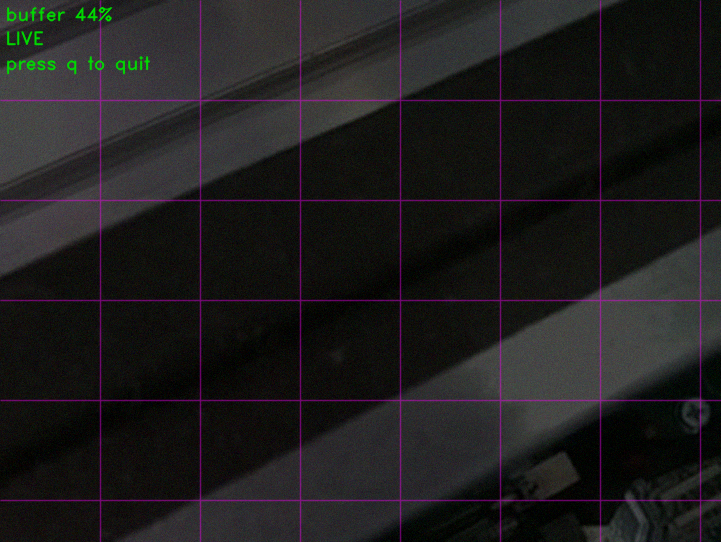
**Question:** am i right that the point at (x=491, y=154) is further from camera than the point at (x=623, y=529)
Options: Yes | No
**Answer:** No

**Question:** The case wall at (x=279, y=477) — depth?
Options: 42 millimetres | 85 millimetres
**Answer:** 42 millimetres

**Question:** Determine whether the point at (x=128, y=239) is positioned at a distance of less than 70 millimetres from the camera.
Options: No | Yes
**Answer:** Yes

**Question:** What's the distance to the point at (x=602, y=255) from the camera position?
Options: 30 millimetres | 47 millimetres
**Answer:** 47 millimetres

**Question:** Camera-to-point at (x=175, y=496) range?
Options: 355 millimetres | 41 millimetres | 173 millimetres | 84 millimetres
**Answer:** 41 millimetres

